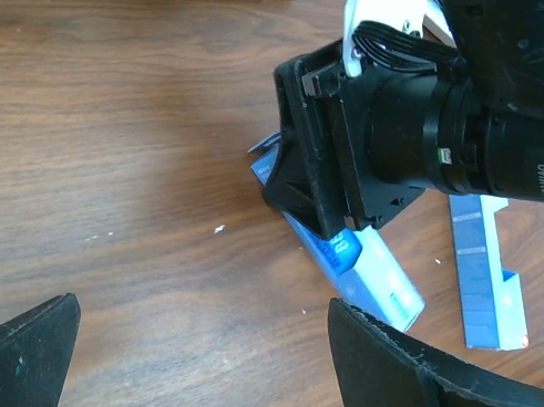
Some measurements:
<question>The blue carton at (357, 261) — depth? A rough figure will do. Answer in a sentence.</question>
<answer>Seen from the camera, the blue carton at (357, 261) lies at a depth of 30cm.</answer>
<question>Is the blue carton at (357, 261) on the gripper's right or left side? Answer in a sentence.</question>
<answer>To line up with the blue carton at (357, 261), the gripper must shift right.</answer>
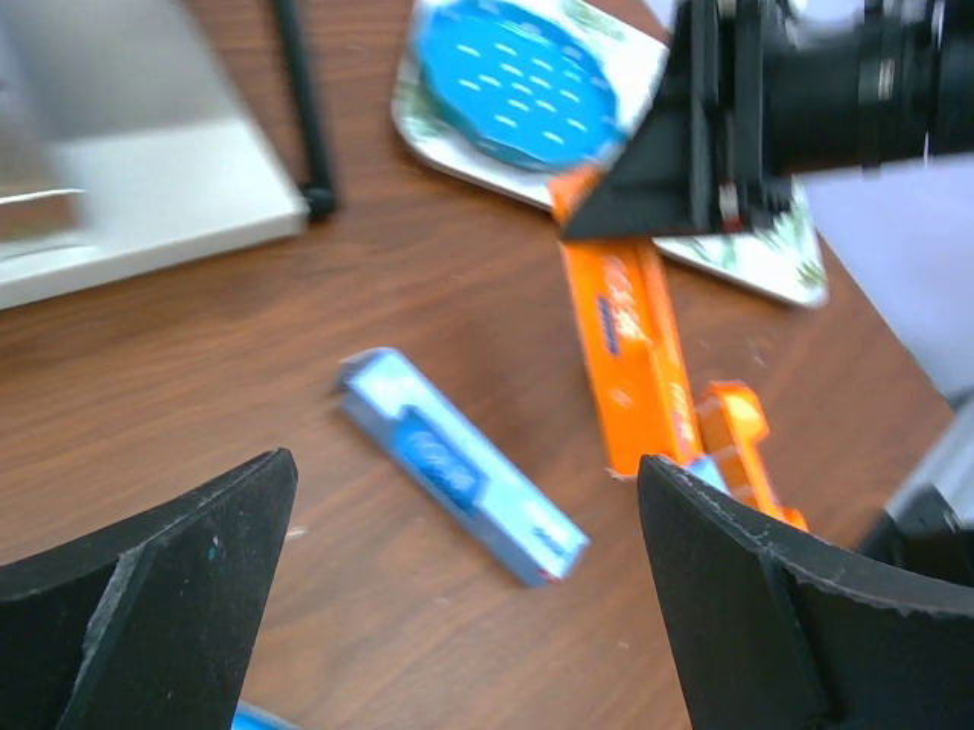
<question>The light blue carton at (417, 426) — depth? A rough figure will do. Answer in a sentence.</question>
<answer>Seen from the camera, the light blue carton at (417, 426) lies at a depth of 33cm.</answer>
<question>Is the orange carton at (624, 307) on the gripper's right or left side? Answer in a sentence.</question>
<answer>To line up with the orange carton at (624, 307), the gripper must shift right.</answer>
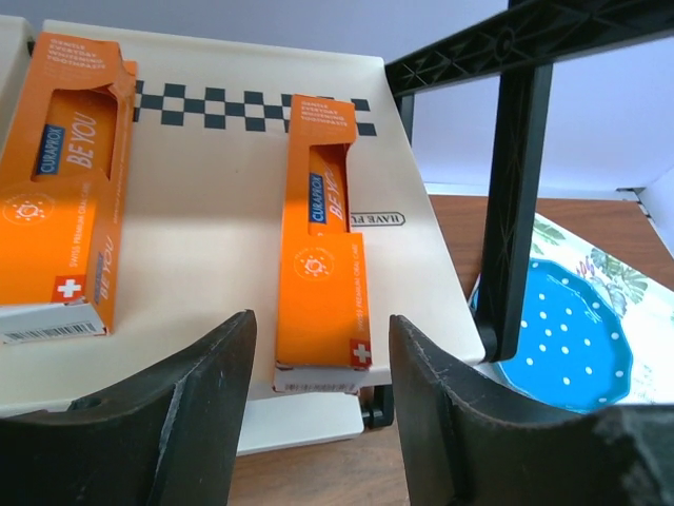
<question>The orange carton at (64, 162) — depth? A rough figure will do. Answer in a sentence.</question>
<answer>Seen from the camera, the orange carton at (64, 162) lies at a depth of 18cm.</answer>
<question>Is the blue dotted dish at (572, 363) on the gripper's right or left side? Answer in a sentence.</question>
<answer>To line up with the blue dotted dish, the gripper must shift right.</answer>
